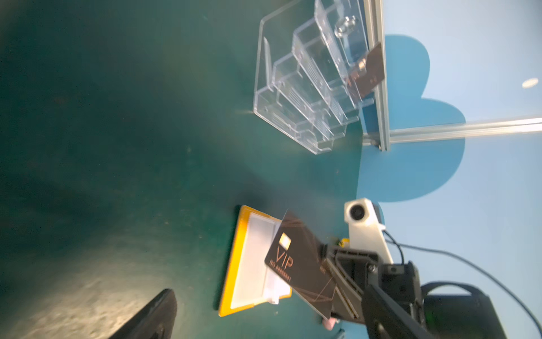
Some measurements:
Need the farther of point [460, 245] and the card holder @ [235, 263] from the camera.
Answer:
The more distant is point [460, 245].
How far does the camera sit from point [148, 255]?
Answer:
It's about 0.13 m away.
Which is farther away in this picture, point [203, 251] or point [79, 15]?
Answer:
Point [203, 251] is further.
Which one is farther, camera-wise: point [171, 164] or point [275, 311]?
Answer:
Point [275, 311] is further away.
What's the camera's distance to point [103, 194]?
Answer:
It's roughly 0.11 m from the lens.
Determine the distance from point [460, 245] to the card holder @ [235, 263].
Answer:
~0.76 m
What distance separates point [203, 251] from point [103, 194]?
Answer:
They're about 0.09 m apart.
